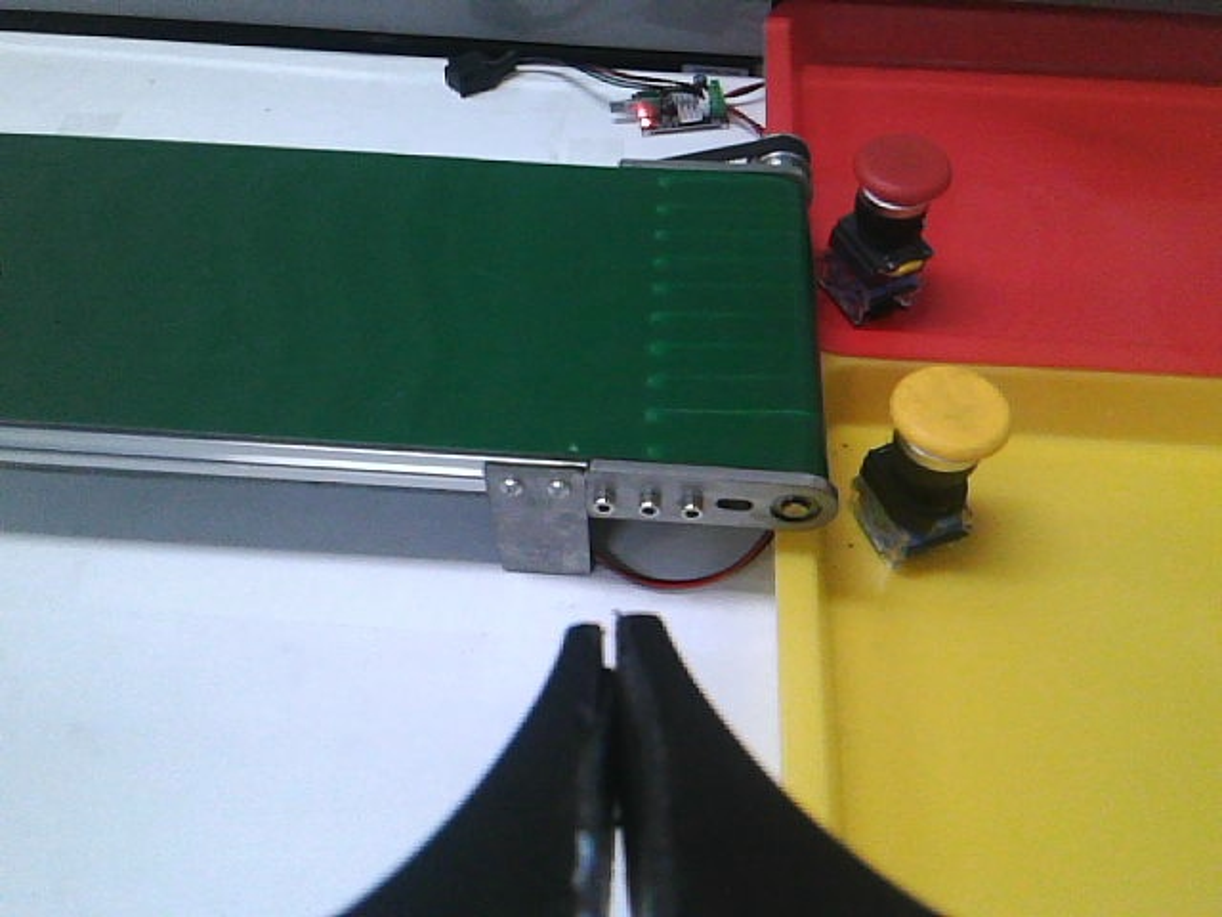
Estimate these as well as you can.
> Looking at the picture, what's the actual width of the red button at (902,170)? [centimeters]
~3.6 centimeters
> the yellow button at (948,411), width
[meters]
~0.036 meters
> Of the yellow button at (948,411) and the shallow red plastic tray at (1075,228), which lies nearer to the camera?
the yellow button
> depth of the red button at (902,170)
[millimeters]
~372 millimeters
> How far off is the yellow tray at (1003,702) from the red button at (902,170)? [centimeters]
~20.2 centimeters
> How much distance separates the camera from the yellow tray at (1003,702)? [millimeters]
~325 millimeters
